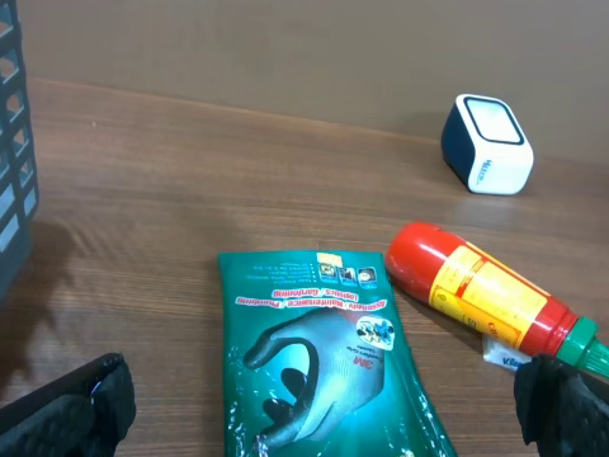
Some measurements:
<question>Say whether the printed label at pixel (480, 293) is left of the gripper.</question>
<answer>no</answer>
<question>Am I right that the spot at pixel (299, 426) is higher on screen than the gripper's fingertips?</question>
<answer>No.</answer>
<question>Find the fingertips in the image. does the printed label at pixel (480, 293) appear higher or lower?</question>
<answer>The printed label at pixel (480, 293) is higher in the image.</answer>
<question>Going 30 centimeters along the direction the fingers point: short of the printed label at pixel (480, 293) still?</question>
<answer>no</answer>
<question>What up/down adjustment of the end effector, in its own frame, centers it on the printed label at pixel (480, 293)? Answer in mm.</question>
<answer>Go 100 millimeters down.</answer>
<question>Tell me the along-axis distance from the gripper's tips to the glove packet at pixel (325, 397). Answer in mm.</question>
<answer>Roughly 104 millimeters ahead of the tips.</answer>
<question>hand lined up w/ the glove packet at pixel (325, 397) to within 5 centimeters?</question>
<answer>no</answer>
